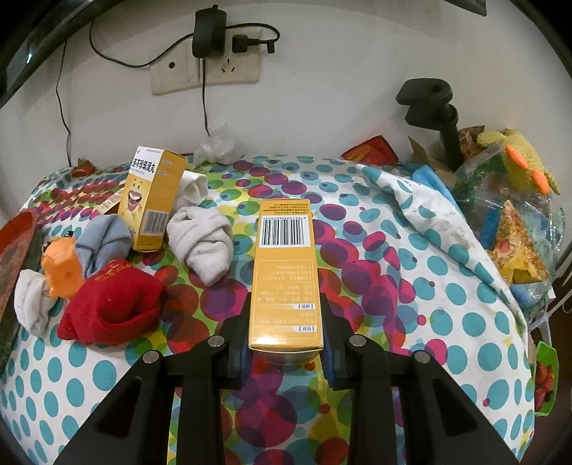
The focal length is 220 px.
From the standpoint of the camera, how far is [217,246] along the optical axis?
15.4cm

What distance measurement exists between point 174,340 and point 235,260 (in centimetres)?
8.0

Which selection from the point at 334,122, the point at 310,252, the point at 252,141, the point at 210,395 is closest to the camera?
the point at 210,395

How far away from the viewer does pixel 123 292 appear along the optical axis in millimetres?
99

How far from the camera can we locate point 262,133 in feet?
0.987

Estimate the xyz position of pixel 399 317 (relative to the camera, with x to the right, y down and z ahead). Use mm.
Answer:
(85, 55, 142)

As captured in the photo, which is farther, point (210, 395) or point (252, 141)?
point (252, 141)

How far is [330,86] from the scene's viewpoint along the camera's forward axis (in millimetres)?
245

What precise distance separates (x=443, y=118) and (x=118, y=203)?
1.319 ft

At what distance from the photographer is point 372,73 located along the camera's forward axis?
0.223 meters

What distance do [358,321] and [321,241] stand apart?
8.0 cm

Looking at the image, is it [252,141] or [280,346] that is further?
[252,141]

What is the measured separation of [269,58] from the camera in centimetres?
21.8

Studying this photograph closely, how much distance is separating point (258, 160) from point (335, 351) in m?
0.288

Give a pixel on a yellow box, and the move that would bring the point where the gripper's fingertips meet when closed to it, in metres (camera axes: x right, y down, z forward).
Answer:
(286, 275), offset (-0.001, -0.022, -0.033)

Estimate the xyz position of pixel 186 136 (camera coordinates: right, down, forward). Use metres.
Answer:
(-0.159, -0.171, 0.298)

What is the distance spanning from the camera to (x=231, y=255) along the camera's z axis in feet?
0.524

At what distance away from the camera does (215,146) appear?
0.277 m
